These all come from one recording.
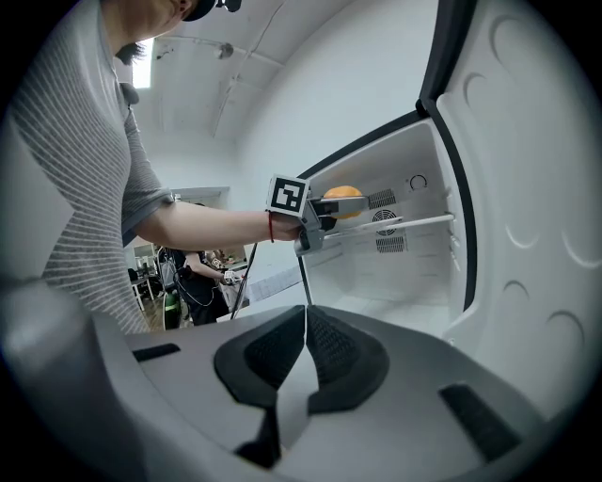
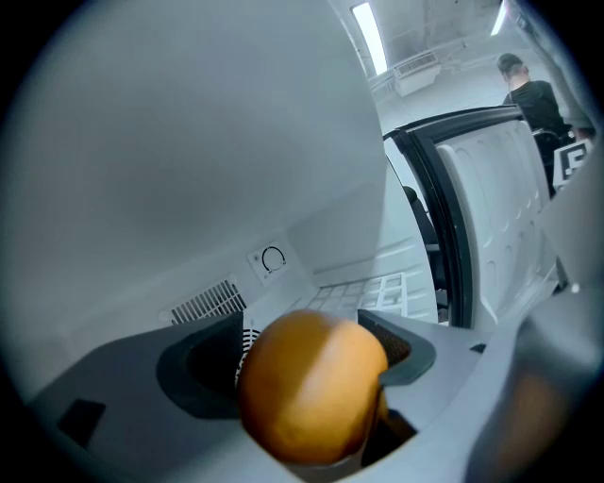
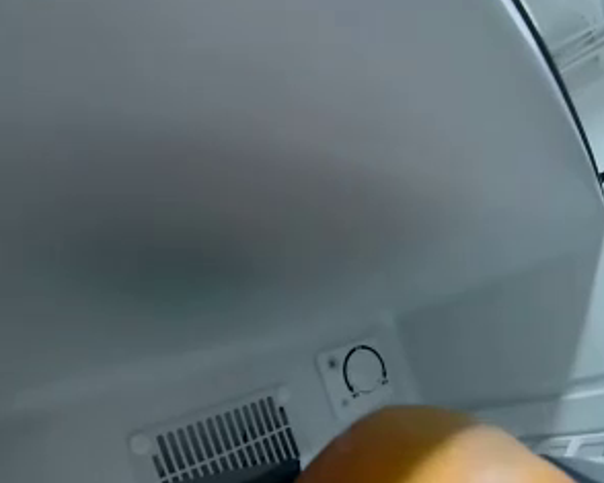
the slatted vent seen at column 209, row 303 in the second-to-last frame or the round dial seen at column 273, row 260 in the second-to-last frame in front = the slatted vent
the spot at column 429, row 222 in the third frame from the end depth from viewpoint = 21.1 centimetres
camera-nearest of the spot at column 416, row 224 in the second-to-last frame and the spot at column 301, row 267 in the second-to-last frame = the spot at column 416, row 224 in the second-to-last frame
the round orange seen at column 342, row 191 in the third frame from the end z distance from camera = 27.7 centimetres
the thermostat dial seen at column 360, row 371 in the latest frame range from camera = 24.0 centimetres
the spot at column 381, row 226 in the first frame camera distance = 27.7 centimetres
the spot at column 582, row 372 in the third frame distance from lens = 13.6 centimetres
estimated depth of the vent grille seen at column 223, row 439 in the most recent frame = 17.4 centimetres
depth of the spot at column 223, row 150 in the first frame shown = 213.8 centimetres
